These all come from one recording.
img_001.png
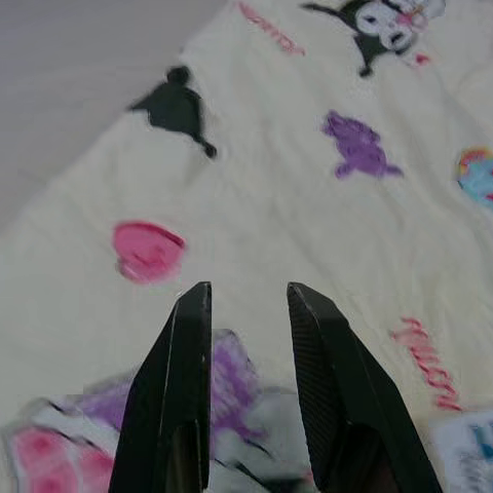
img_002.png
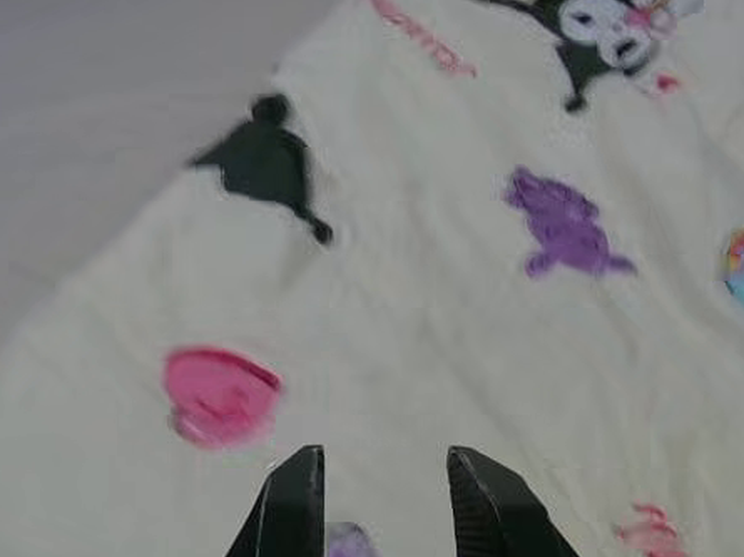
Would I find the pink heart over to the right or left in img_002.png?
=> left
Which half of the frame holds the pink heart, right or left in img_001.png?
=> left
